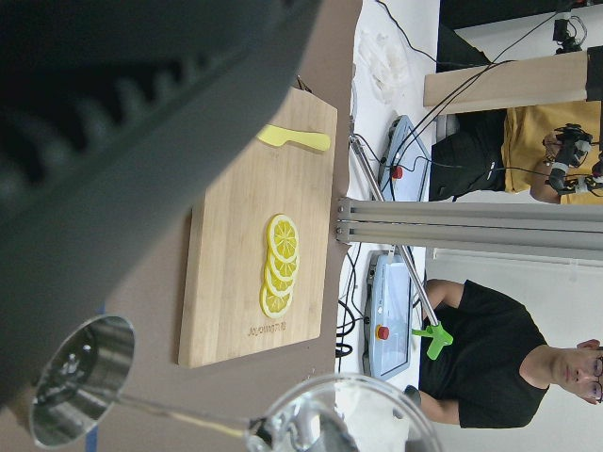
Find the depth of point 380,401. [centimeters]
It's about 15 cm away.
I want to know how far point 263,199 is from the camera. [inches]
The depth is 20 in.
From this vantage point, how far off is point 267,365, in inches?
22 in or so.
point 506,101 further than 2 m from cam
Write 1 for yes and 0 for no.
0
